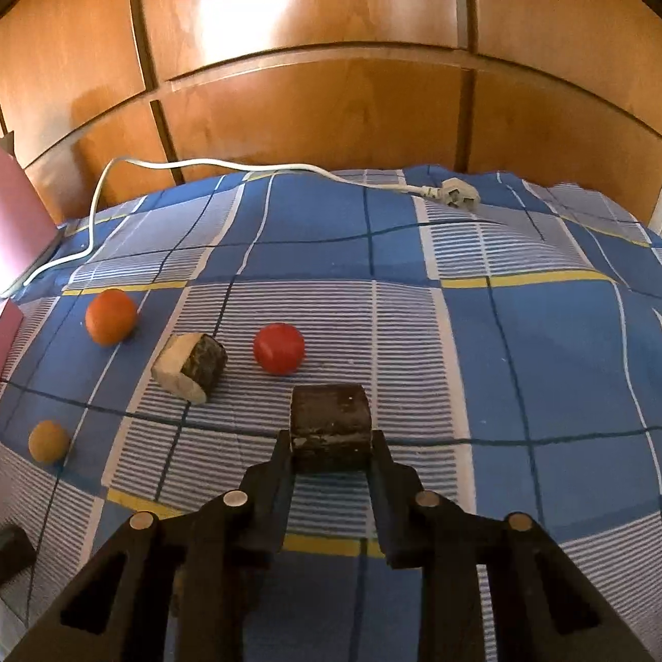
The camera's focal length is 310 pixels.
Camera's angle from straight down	41°
